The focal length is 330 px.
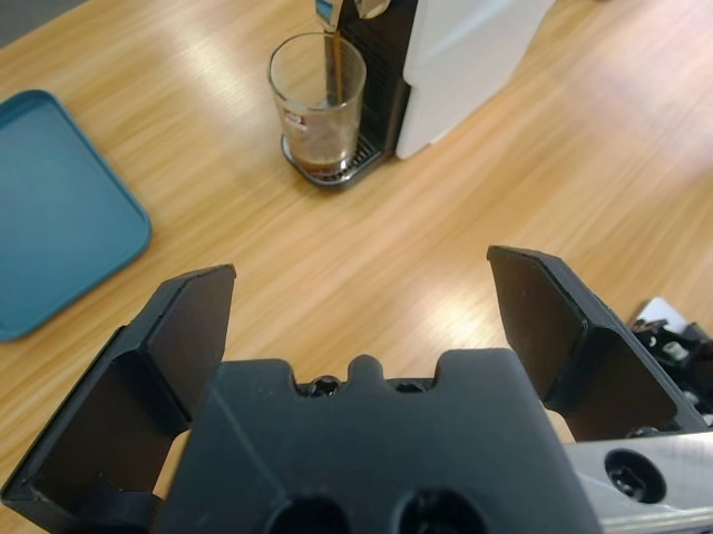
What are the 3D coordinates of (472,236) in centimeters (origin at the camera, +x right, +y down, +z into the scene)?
(11.0, -5.3, 33.2)

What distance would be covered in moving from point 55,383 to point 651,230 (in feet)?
1.920

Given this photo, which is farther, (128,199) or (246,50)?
(246,50)

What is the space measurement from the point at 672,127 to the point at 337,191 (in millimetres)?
419

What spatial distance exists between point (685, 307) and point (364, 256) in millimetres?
329

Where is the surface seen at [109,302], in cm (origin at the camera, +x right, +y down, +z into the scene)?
(-22.3, 1.2, 28.9)

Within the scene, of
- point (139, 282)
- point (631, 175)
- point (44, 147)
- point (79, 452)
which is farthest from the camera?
point (631, 175)

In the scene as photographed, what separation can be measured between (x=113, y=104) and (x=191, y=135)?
0.093 metres

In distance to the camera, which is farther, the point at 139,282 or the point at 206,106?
the point at 206,106

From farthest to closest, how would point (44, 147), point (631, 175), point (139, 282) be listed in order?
point (631, 175)
point (44, 147)
point (139, 282)

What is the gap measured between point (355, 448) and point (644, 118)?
53.5 cm

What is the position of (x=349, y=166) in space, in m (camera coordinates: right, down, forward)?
(-0.014, -0.117, 0.314)

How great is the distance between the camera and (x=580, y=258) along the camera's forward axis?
33.3 centimetres

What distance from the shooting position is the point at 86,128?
333 millimetres

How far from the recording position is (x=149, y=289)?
295 millimetres

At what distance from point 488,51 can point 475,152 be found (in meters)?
0.095

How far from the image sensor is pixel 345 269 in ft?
1.027

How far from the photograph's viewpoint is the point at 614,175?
365 mm

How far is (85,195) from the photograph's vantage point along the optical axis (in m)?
0.312

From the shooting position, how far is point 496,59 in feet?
1.013

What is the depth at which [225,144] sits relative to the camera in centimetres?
33.9

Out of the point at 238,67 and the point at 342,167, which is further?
the point at 238,67

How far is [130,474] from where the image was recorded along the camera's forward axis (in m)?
0.075
